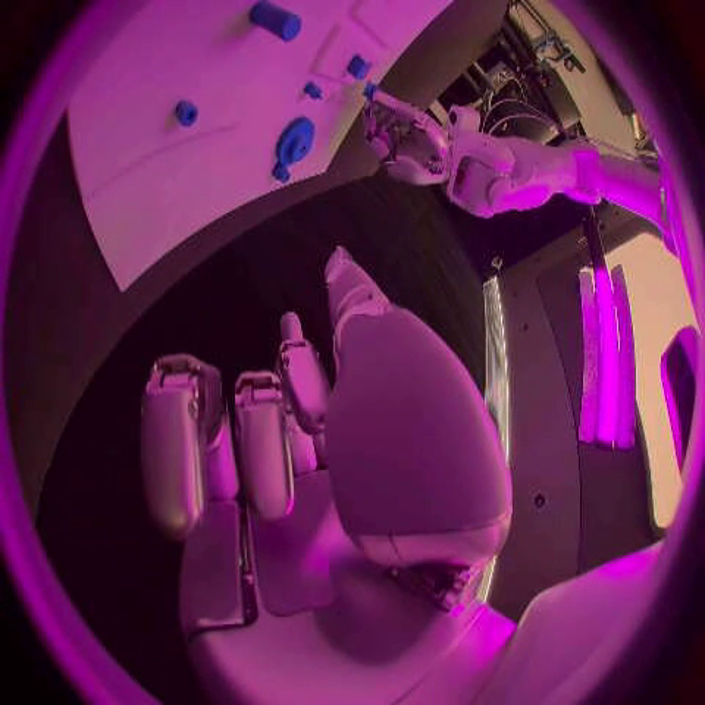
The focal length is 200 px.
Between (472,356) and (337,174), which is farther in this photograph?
(472,356)

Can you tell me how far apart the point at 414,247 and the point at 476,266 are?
1470 mm

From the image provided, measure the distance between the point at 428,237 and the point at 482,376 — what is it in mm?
1090

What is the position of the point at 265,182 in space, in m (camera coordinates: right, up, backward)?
(-0.116, 0.192, -0.228)

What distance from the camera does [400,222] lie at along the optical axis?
131.4 cm

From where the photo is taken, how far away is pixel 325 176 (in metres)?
0.379

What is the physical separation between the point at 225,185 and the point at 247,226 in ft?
0.373

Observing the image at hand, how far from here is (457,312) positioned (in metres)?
1.486

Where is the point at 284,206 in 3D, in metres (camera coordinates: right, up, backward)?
(-0.121, 0.226, -0.334)

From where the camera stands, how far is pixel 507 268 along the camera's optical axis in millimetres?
1931

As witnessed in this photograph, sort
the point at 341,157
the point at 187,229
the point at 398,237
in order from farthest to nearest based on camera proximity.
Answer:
the point at 398,237
the point at 341,157
the point at 187,229

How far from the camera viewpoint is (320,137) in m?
0.238

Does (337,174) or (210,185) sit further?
(337,174)

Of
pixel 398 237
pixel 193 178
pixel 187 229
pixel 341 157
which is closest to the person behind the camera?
pixel 193 178

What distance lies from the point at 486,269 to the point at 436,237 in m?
1.071

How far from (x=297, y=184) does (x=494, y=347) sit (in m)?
1.974

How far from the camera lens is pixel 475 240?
2.027m

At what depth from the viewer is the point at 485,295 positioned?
2043 millimetres

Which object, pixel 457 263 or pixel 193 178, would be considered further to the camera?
pixel 457 263

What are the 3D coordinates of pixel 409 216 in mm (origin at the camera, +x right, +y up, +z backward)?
(506, 881, -1425)

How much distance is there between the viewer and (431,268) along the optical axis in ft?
4.606

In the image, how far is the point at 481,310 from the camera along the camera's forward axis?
1.854 metres

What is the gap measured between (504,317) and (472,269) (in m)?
0.650
